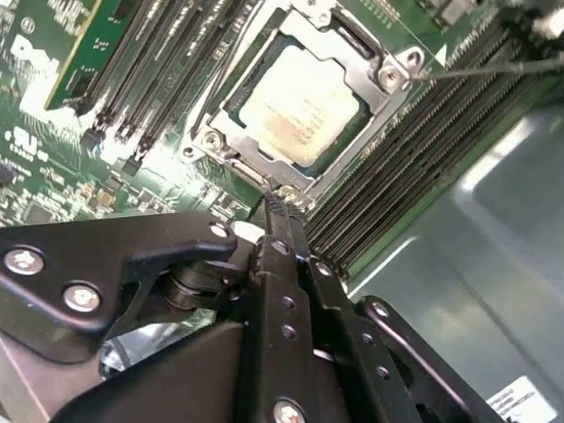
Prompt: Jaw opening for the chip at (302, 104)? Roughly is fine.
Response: Probably around 43 mm.

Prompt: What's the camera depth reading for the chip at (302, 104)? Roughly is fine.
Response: Its depth is about 179 mm.

